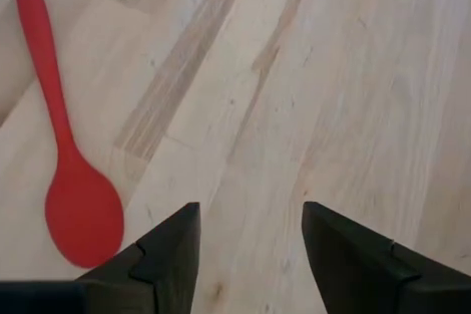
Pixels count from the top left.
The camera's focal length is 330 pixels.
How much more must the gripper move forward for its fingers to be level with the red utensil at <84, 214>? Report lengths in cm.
6.9cm or so.

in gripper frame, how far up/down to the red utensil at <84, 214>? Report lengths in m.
It's 0.040m down.

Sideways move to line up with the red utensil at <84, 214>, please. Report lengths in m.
That's 0.089m left.

